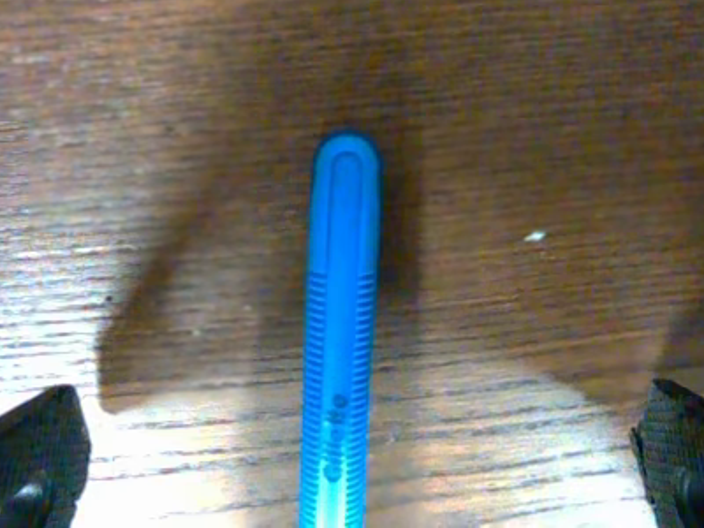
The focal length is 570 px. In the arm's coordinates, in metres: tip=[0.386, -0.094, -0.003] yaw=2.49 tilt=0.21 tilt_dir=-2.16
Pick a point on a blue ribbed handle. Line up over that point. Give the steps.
Blue ribbed handle: at (344, 317)
Going straight down, the gripper lands at: (362, 414)
Offset right in the picture ≈ -0.002 m
Offset up in the picture ≈ 0.021 m
Picture right, in the arm's axes = (cos(yaw), sin(yaw)) = (cos(2.49), sin(2.49)) = (-0.795, 0.606)
Picture up, in the arm's axes = (-sin(yaw), cos(yaw)) = (-0.606, -0.795)
Move = offset right × picture right + offset up × picture up = -0.002 × (-0.795, 0.606) + 0.021 × (-0.606, -0.795) = (-0.011, -0.018) m
Goal = tip + move = (0.386, -0.094) + (-0.011, -0.018) = (0.375, -0.112) m
Distance to move = √((-0.011)² + (-0.018)²) = 0.021 m
Lined up to begin with (within 0.02 m)? 0.021 ≥ 0.02, so no
